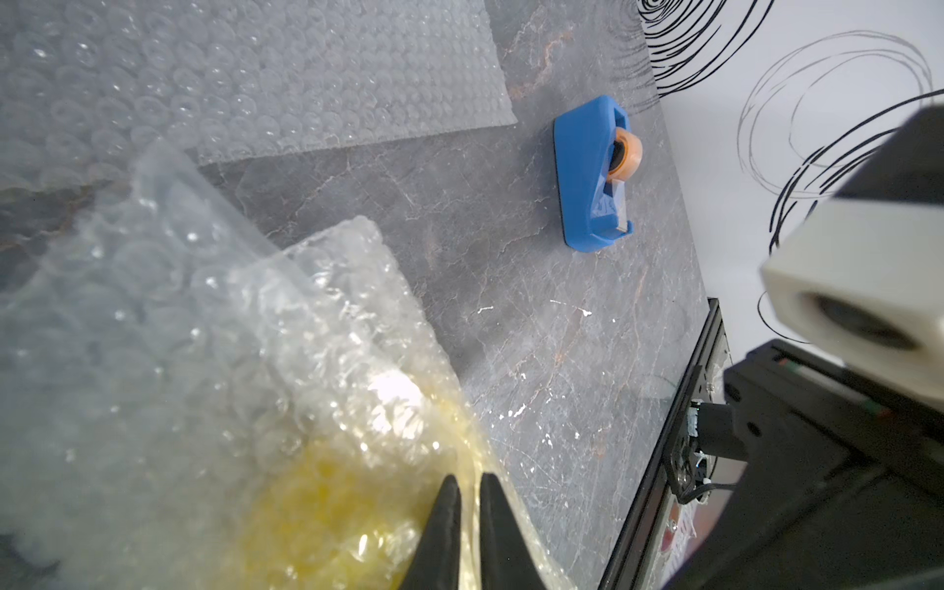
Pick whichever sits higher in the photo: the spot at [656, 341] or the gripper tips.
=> the spot at [656, 341]
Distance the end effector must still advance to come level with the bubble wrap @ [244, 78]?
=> around 103 mm
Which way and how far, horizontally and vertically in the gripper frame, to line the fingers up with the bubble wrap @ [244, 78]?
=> 96 mm left, 103 mm up
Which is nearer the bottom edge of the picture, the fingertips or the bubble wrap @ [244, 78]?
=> the fingertips
